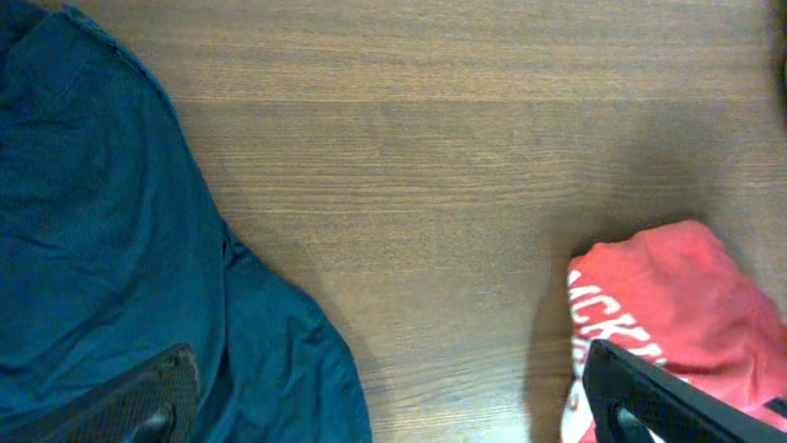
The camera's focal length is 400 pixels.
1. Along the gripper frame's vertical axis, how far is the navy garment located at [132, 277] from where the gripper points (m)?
down 0.100 meters
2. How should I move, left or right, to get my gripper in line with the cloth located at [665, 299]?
right
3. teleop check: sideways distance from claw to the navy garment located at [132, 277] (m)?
left 0.201 meters
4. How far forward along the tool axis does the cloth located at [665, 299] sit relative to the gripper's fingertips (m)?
0.198 meters
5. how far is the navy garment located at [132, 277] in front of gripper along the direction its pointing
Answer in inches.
7.2 inches
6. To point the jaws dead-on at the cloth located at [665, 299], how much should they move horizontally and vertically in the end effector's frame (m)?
right 0.226 meters, down 0.131 meters
